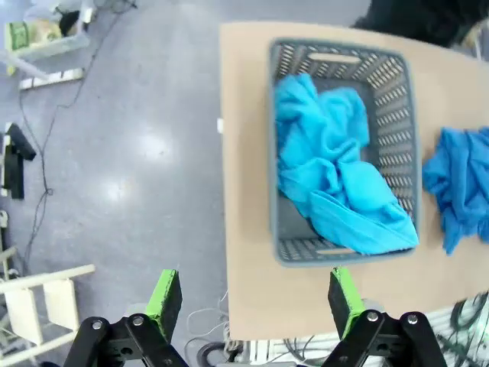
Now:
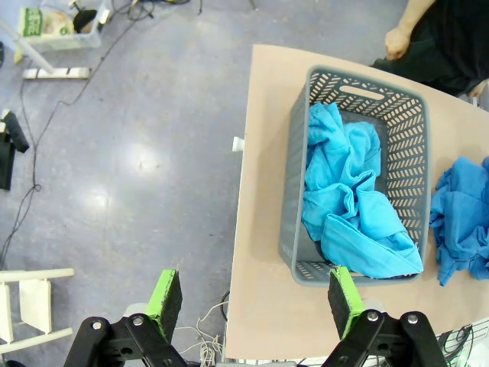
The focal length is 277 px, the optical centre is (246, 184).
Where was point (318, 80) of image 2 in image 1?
[284, 52]
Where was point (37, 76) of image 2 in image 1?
[33, 84]
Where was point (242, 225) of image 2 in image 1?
[229, 209]
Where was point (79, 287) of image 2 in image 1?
[102, 281]
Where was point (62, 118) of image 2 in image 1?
[63, 120]
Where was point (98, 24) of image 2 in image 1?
[83, 24]
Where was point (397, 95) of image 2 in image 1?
[374, 56]
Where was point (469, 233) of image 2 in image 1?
[474, 193]
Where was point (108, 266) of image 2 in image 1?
[127, 257]
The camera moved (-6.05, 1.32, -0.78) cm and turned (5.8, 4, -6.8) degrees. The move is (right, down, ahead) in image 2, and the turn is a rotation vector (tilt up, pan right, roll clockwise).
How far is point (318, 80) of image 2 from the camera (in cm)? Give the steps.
Same point in image 1: (284, 52)
Lens distortion: too large to triangulate
Depth ≈ 39.0 cm
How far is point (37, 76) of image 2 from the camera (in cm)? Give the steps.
Same point in image 1: (33, 84)
Lens distortion: too large to triangulate
Depth ≈ 122.6 cm
